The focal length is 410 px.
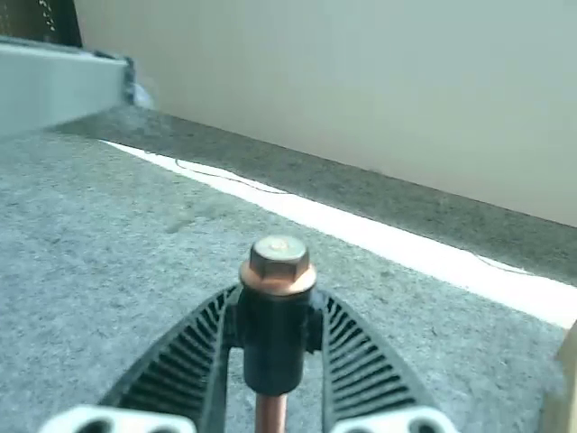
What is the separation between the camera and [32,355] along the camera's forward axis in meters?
0.245

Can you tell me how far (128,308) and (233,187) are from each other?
0.189m

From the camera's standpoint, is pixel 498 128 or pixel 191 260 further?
pixel 498 128

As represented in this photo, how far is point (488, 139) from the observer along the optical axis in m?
0.412

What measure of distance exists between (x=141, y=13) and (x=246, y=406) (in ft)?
1.842

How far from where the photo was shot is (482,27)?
0.373 metres

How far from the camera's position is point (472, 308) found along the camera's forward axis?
298 mm

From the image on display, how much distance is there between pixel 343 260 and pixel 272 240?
23.5 centimetres

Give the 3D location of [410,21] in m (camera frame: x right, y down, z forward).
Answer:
(0.110, -0.193, 0.402)

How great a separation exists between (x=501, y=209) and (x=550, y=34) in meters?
0.168

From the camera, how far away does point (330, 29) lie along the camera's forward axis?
1.468 feet

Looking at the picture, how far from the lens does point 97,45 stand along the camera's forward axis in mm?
653

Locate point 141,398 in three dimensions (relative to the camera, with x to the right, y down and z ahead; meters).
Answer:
(-0.031, 0.035, 0.080)

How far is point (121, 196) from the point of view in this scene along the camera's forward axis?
1.350ft

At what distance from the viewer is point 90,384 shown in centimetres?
23.1

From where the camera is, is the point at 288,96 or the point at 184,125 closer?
the point at 288,96

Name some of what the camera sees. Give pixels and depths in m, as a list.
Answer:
- black sleeve (271,346): 0.113 m

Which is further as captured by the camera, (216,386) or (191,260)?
(191,260)
